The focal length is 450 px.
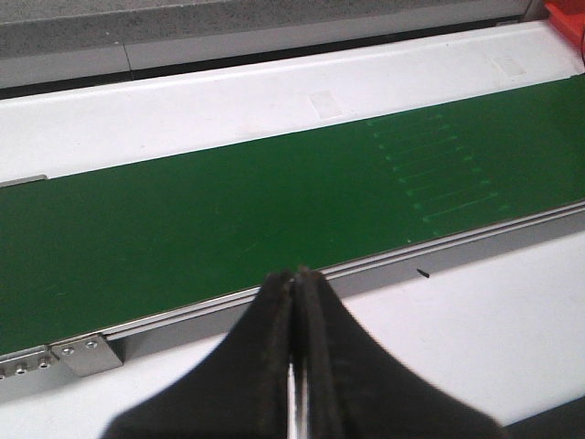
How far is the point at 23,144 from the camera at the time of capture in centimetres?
49.9

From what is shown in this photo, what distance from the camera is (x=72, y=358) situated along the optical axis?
0.327 m

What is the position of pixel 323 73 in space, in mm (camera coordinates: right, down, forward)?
(40, -168, 602)

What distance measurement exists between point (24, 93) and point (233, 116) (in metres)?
0.257

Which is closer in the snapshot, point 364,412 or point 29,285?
point 364,412

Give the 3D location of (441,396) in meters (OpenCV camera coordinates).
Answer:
(0.021, 0.028, 0.065)

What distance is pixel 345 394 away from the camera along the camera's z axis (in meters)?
0.065

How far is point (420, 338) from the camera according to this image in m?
0.396

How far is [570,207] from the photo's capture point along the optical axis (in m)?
0.406

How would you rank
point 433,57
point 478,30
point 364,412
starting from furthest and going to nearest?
1. point 478,30
2. point 433,57
3. point 364,412

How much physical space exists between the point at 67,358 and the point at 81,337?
2.8cm

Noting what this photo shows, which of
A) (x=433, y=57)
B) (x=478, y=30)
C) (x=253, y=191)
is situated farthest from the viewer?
(x=478, y=30)

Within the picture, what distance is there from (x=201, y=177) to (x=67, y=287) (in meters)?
0.137

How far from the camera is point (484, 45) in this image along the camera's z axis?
66.0cm

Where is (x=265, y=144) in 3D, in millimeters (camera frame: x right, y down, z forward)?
(-27, -53, 428)

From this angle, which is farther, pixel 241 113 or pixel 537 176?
pixel 241 113

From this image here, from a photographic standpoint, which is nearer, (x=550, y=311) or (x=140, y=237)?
(x=140, y=237)

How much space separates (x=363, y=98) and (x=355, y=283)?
263mm

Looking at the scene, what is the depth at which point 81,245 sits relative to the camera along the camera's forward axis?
354mm

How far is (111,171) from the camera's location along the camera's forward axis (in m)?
0.398

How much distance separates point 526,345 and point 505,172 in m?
0.155

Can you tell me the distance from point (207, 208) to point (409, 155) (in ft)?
0.640

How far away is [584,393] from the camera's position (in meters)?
0.376
